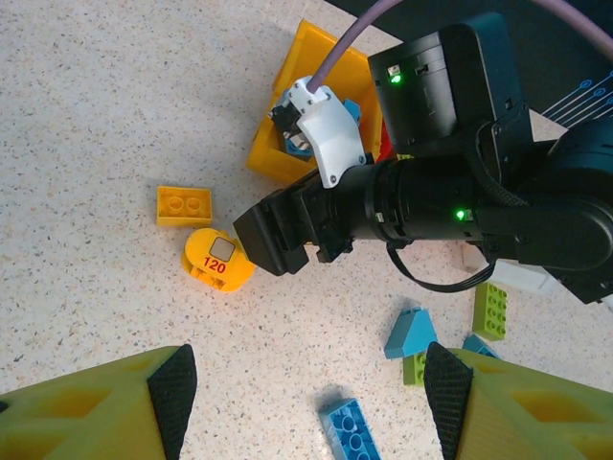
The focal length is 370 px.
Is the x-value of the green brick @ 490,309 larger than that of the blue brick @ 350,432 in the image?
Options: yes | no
yes
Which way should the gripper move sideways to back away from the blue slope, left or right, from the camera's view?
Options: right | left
left
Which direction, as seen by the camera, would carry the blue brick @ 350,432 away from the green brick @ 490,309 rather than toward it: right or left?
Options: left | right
left
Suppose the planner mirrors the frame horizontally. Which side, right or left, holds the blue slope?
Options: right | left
left
